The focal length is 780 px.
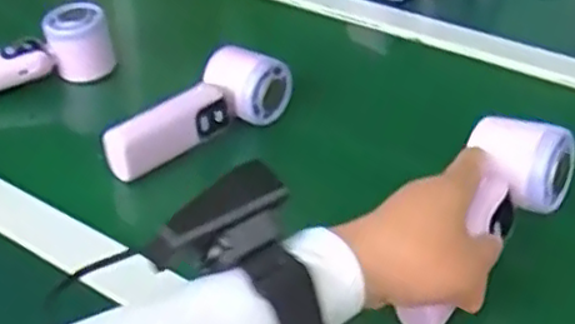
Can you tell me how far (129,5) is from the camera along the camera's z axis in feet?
3.532

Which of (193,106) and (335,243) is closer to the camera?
(335,243)

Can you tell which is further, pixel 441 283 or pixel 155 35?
pixel 155 35

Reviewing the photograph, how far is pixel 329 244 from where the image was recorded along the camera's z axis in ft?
1.239

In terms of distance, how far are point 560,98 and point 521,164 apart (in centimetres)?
28.3

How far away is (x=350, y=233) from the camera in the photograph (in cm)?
40.4

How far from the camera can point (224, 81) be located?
65.5 cm

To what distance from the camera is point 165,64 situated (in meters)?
1.141

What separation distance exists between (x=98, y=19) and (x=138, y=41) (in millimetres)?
387

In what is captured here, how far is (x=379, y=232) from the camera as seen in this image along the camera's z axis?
1.318 ft

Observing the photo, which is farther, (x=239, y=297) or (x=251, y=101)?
(x=251, y=101)

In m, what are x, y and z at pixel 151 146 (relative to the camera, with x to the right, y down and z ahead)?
(-0.104, -0.012, 0.603)

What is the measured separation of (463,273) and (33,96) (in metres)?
0.474

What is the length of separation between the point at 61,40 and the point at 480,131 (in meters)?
0.401

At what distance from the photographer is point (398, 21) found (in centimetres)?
83.8

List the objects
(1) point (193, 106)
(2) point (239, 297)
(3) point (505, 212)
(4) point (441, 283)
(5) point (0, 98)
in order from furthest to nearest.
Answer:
(5) point (0, 98) → (1) point (193, 106) → (3) point (505, 212) → (4) point (441, 283) → (2) point (239, 297)

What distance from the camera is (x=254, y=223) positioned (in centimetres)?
36.9

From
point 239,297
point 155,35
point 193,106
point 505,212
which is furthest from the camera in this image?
point 155,35

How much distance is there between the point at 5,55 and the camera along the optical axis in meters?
0.702

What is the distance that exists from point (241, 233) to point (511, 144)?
0.214m

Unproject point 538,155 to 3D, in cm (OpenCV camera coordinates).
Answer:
(15.6, -0.4, 48.9)

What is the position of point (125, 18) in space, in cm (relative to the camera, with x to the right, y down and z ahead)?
(-22.6, -20.0, 109.8)

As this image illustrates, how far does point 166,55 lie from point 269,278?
0.817 meters
